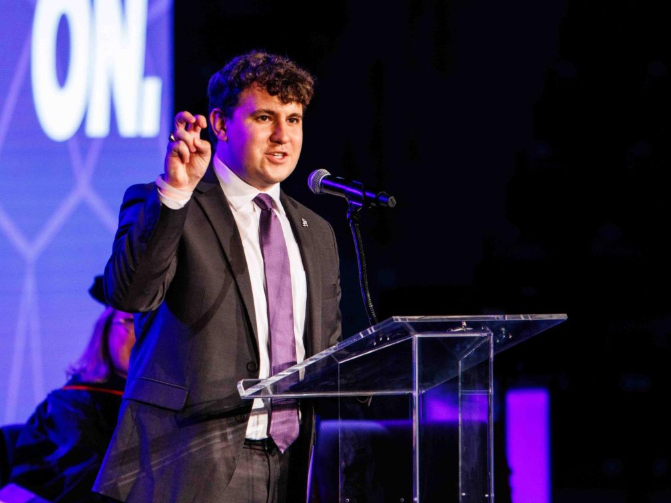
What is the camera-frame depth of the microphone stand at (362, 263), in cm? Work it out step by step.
Edges: (353, 201), (371, 325)
Actual span parallel to the image plane ≈ 22.5 cm
Apparent span = √((371 − 353)² + (325 − 201)²) = 125 px
Focal length ≈ 5220 px
Depth = focal length × actual span ÷ apparent span = 5220 × 22.5 ÷ 125 = 939.6 cm
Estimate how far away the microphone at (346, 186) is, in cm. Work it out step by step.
Edges: (307, 179), (396, 202)
Actual span parallel to the image plane ≈ 16.6 cm
Apparent span = √((396 − 307)² + (202 − 179)²) = 92 px
Depth = focal length × actual span ÷ apparent span = 5220 × 16.6 ÷ 92 = 941.9 cm
